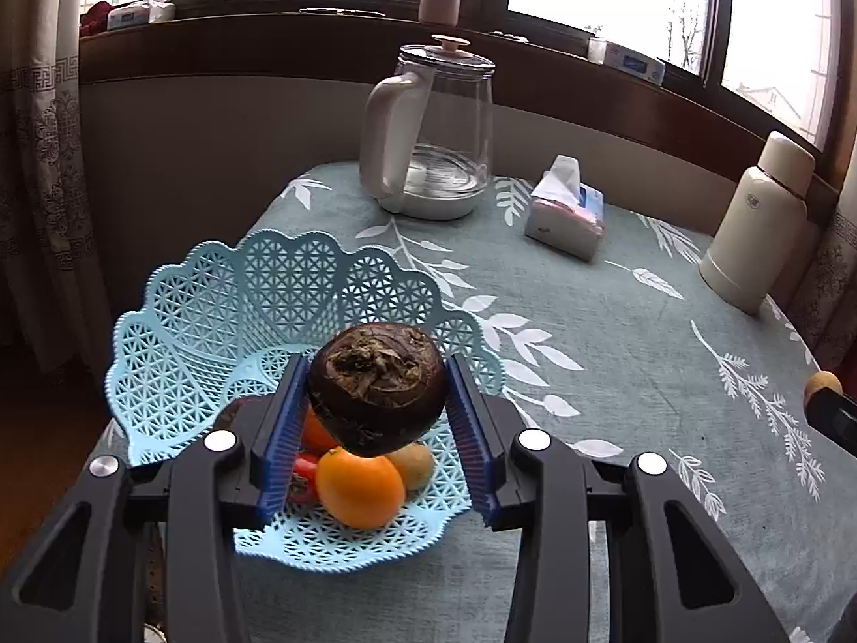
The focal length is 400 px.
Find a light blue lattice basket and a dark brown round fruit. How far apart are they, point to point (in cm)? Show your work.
Light blue lattice basket: at (220, 321), depth ≈ 24.7 cm
Dark brown round fruit: at (376, 380), depth ≈ 10.4 cm
Difference across the image ≈ 10.1 cm
Depth difference = 24.7 − 10.4 = 14.3 cm
Straight-line distance = √(difference across the image² + depth difference²) = √(10.1² + 14.3²) = 17.5 cm
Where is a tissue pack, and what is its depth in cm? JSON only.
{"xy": [565, 218], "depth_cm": 42.3}
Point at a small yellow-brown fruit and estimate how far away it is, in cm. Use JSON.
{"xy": [416, 463], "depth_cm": 18.1}
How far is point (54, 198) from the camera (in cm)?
63.6
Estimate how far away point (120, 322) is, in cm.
17.5
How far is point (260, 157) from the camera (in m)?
0.705
